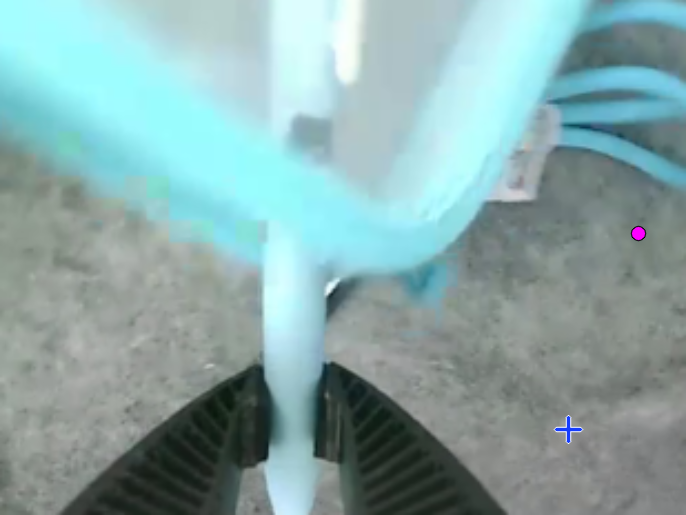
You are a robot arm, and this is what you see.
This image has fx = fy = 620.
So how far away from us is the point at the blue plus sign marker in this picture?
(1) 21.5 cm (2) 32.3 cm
1

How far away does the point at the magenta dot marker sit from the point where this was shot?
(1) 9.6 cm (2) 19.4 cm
2

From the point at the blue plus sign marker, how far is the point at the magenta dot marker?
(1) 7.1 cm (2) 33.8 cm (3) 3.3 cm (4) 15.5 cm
1

